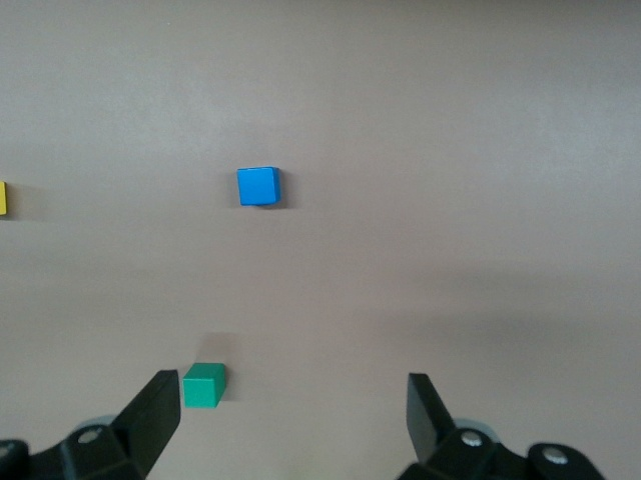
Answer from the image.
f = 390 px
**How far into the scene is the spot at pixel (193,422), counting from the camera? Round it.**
That's 65 cm.

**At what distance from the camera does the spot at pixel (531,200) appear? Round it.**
Approximately 56 cm.

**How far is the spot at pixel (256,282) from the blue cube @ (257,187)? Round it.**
They're about 16 cm apart.

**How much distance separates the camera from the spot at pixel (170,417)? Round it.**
Roughly 15 cm from the viewpoint.

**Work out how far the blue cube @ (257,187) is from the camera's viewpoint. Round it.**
Maybe 52 cm.

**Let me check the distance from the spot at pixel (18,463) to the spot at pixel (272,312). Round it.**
Somewhere around 51 cm.

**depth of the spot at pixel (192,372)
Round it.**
Estimated at 60 cm.

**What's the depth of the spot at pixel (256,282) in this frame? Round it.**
Approximately 60 cm.

